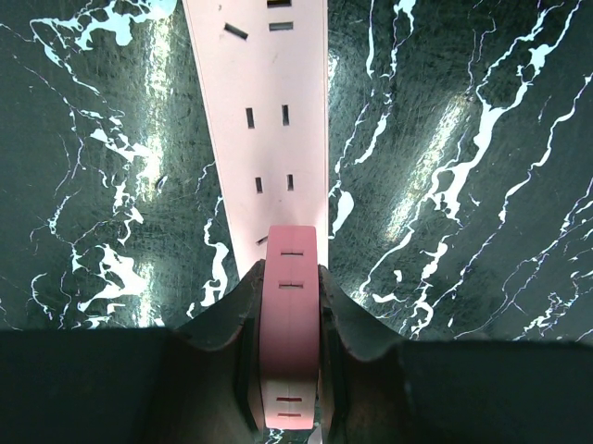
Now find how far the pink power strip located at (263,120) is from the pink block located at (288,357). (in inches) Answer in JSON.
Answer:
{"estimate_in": 3.3}
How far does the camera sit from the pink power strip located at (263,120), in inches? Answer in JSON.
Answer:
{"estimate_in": 5.3}
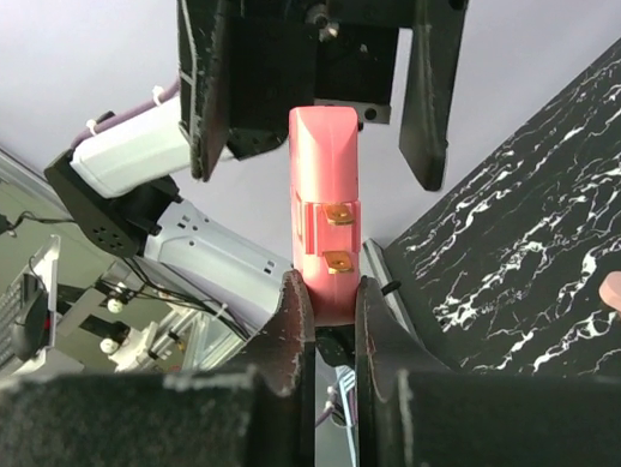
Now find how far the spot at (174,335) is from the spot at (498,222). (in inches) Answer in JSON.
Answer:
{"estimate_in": 37.5}
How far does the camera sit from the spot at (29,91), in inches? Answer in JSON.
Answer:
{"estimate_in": 28.3}
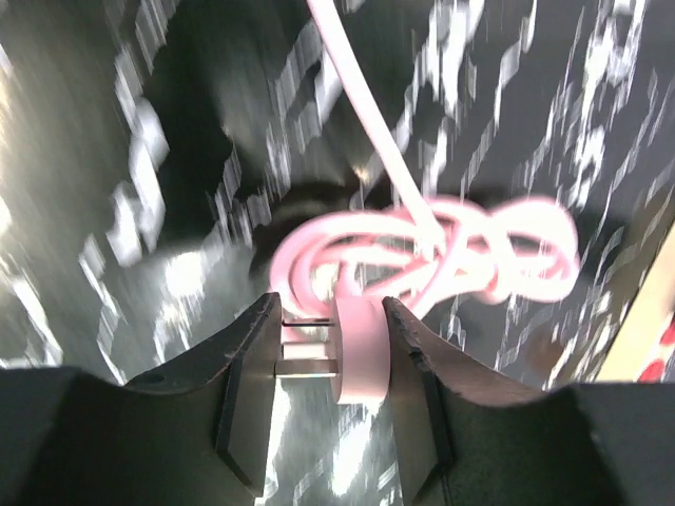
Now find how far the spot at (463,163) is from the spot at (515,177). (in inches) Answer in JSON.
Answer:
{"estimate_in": 1.6}
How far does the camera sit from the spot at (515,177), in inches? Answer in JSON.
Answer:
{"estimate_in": 9.0}
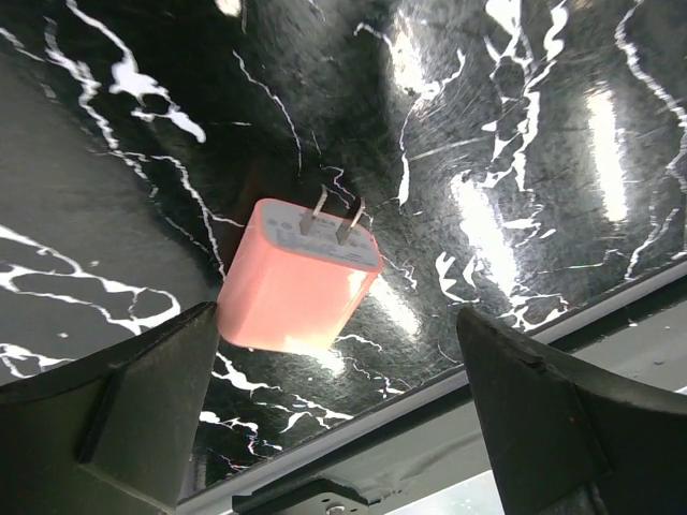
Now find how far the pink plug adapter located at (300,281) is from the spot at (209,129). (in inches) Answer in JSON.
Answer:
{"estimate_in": 2.0}
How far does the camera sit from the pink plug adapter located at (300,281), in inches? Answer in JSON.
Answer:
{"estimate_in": 4.9}
